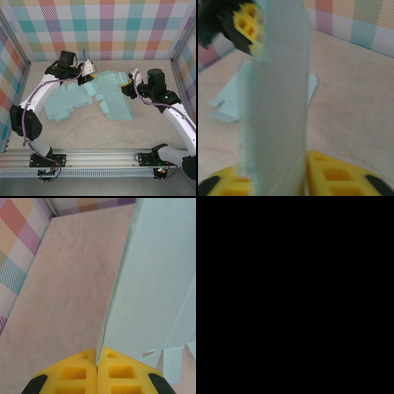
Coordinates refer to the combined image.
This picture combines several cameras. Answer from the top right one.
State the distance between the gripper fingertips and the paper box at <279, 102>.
4.8 centimetres.

